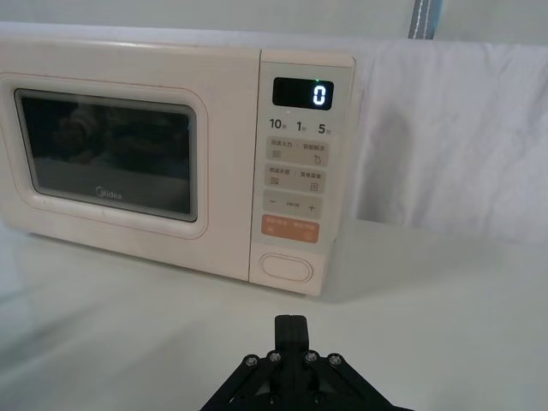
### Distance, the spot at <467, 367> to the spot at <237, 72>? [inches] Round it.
13 inches.

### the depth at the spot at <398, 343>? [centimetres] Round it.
33 centimetres.

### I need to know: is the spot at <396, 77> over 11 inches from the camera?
Yep.

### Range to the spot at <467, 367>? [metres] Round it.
0.31 metres.

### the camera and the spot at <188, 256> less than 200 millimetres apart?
Nope.

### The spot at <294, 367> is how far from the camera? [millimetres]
139 millimetres.

